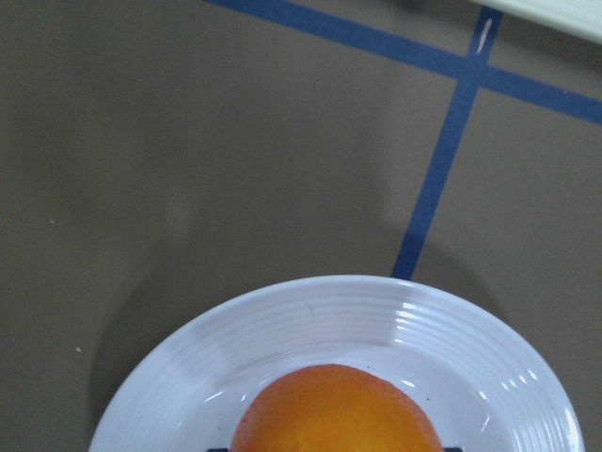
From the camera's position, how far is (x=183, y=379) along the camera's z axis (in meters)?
0.178

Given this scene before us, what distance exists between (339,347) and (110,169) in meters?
0.127

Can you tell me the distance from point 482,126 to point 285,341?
0.423 feet

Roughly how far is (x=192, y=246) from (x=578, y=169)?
18.2 centimetres

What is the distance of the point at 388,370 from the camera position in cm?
19.4

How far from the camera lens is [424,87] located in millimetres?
193

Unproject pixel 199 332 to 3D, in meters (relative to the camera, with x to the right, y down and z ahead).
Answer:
(-0.040, 0.041, 0.172)

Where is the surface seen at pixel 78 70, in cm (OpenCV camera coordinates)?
(-9.5, -6.7, 18.5)

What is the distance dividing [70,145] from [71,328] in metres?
0.084

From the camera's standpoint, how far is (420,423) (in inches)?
5.53

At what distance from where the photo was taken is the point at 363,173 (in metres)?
0.199

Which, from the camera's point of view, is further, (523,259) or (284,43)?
(523,259)

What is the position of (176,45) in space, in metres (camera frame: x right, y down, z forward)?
(-0.053, -0.077, 0.185)

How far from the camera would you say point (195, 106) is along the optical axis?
190 millimetres

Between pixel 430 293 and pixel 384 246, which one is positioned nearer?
pixel 430 293

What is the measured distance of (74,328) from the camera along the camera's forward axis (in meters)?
0.205

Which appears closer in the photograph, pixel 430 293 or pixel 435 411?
pixel 430 293

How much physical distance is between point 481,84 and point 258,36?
0.100 meters

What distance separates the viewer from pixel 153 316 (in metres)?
0.206

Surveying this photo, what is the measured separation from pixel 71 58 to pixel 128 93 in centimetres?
2.7

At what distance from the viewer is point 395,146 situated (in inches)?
7.76
